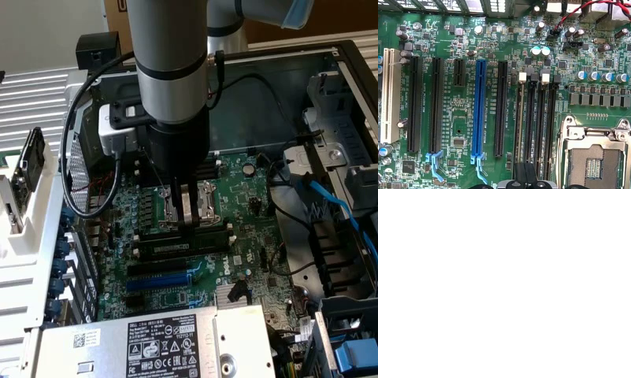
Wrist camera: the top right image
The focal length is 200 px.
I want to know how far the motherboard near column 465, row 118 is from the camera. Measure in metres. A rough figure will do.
0.19 m.

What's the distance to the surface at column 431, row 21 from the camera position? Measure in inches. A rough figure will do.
7 in.

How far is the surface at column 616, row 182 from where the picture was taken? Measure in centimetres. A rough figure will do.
19 cm.

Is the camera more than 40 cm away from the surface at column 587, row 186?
No.

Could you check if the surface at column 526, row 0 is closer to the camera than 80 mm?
No.

